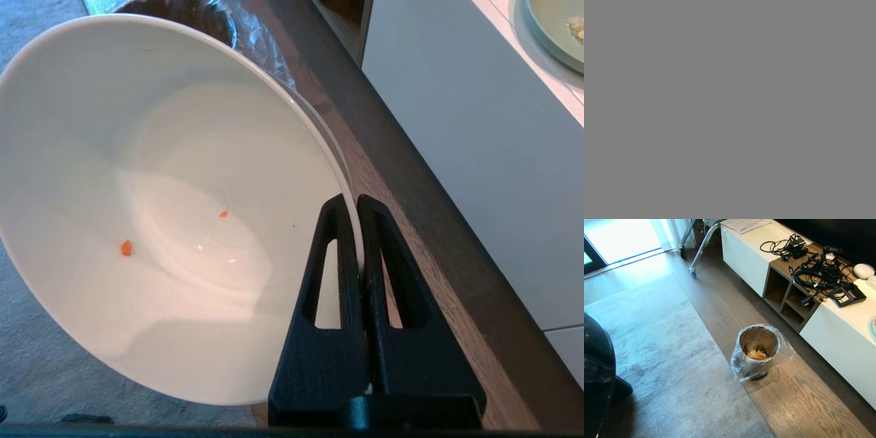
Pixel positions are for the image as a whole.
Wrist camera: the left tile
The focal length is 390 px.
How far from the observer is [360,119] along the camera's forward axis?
0.873m

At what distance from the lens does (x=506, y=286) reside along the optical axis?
0.718 meters

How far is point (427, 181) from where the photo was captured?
80.9cm

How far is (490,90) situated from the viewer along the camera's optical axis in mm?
478

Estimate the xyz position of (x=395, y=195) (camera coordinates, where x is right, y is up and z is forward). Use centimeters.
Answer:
(21.5, 4.8, 79.9)

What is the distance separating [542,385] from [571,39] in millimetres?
567

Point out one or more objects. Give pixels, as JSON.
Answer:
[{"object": "dish", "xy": [140, 200]}]

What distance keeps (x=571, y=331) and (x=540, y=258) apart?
11.5 centimetres

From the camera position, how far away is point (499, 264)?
2.034 feet

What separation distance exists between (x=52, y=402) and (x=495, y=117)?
0.806m

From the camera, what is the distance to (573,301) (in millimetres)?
497

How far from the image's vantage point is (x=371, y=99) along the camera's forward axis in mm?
892

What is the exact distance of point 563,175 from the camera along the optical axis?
42.8cm

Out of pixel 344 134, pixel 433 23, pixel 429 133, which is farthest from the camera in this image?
pixel 344 134

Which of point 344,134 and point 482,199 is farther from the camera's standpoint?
point 344,134

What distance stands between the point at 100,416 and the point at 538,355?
754 mm

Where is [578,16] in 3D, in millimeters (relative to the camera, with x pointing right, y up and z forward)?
(325, 230, 419)

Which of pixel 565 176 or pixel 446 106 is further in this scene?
pixel 446 106
